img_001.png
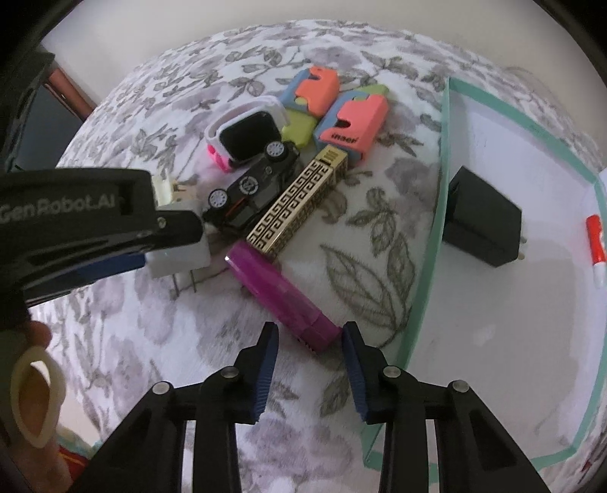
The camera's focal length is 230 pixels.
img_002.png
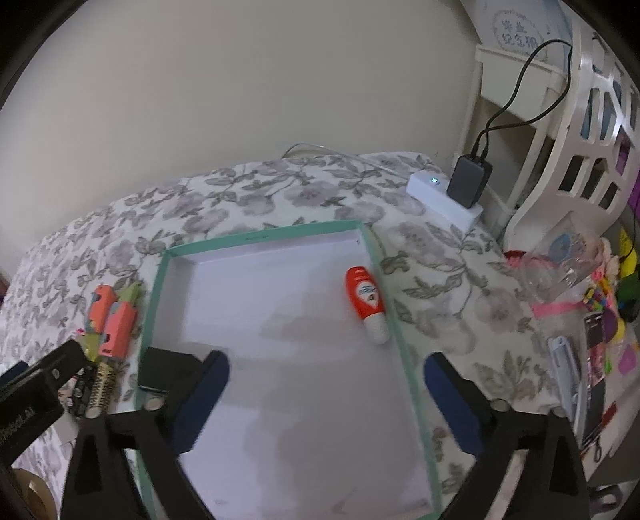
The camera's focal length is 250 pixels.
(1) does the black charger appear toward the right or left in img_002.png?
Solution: right
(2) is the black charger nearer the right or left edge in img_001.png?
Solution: right
